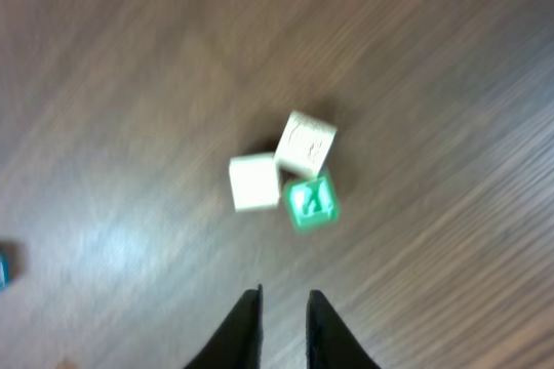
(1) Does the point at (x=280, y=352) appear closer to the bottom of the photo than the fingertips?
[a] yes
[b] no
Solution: a
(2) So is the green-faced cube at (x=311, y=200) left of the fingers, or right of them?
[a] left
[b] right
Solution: b
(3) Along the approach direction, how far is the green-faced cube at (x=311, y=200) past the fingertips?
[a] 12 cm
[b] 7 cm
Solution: a
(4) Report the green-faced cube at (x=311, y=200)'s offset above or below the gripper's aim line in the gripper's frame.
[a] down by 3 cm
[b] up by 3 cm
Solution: a
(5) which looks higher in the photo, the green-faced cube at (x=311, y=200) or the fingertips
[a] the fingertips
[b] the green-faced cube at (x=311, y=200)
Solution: b
